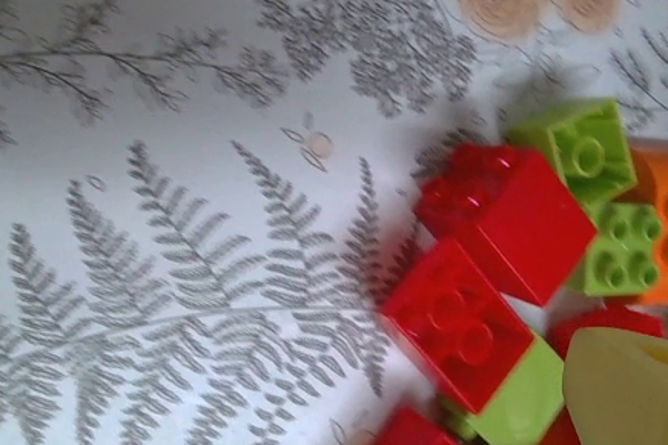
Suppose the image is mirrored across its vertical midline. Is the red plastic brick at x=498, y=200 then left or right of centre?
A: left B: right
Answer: A: left
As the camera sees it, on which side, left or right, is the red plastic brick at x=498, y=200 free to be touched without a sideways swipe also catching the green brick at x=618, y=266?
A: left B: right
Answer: A: left
